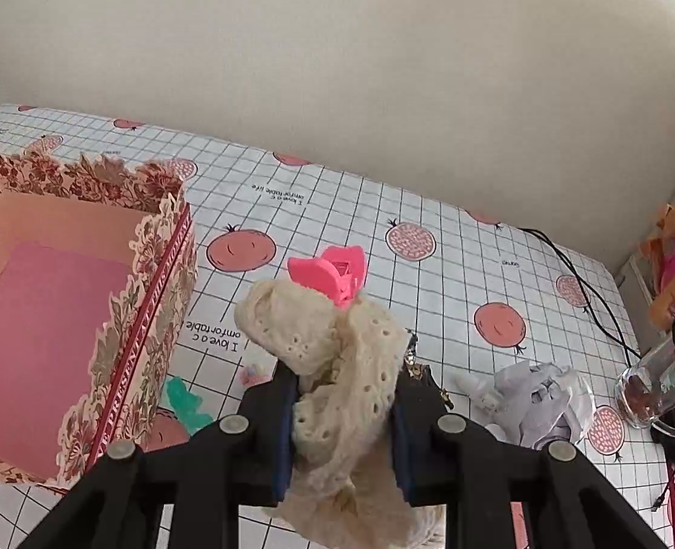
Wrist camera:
- please estimate depth for point (604, 146)
Answer in a sentence.
- It's about 45.5 cm away.
- Find the distance between point (264, 337) and the camera. Tell me briefly.
- Approximately 10.0 cm.
- between point (93, 144) and point (573, 200) which is further from camera
Tell me briefly.
- Looks like point (573, 200).
- Depth of point (255, 455) from the viewer? Answer in a sentence.
- I'd estimate 7.5 cm.
- What's the camera's distance to point (169, 20)? Answer in a sentence.
- I'd say 44.5 cm.
- does point (93, 145) sit further than 100 cm away from the lens
- no
